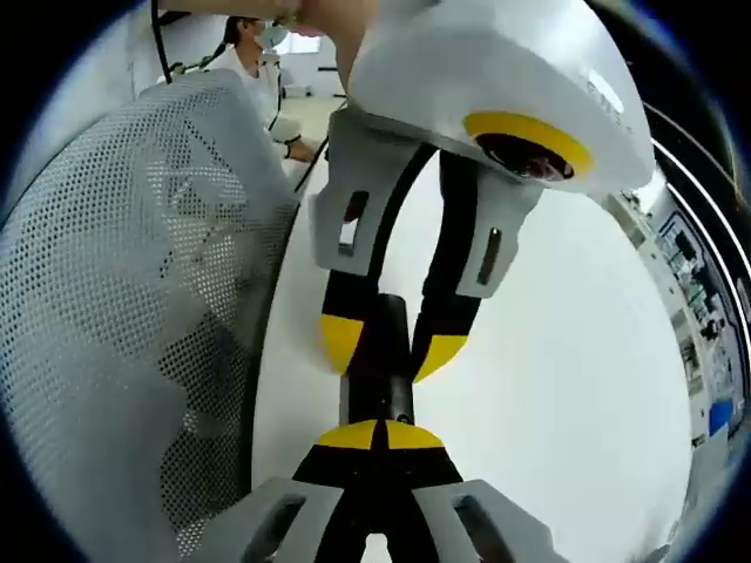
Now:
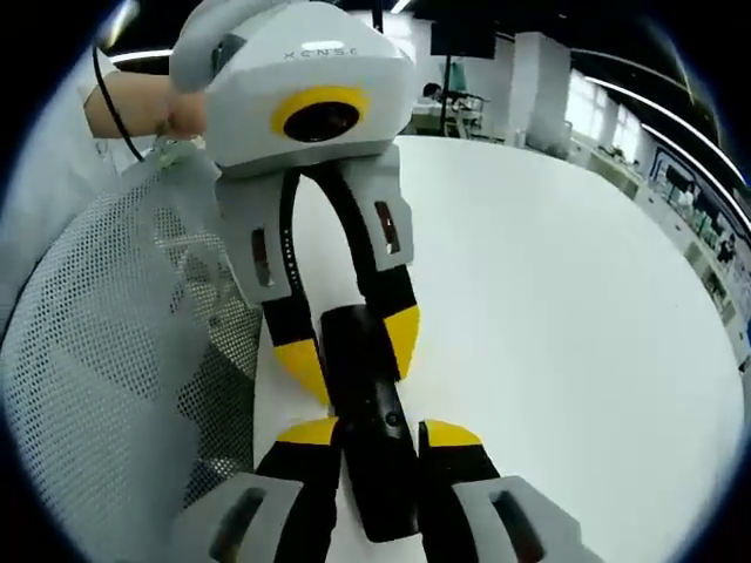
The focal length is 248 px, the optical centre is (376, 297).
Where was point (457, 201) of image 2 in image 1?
hidden
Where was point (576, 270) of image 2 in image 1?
[579, 309]
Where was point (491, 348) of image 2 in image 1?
[498, 368]
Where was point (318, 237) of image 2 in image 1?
hidden
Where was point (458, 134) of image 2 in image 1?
hidden
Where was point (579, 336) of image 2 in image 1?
[569, 372]
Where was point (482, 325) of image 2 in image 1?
[495, 343]
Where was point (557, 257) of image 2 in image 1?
[566, 292]
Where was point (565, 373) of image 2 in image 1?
[552, 404]
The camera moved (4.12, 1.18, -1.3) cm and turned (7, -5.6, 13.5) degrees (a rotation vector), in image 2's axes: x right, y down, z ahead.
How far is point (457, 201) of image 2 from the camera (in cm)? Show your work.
Match in image 1: hidden, so can't triangulate
Estimated depth ≈ 32.0 cm
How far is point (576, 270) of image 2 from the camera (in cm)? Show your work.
Match in image 1: (579, 309)
Lens distortion: too large to triangulate
Estimated depth ≈ 23.2 cm
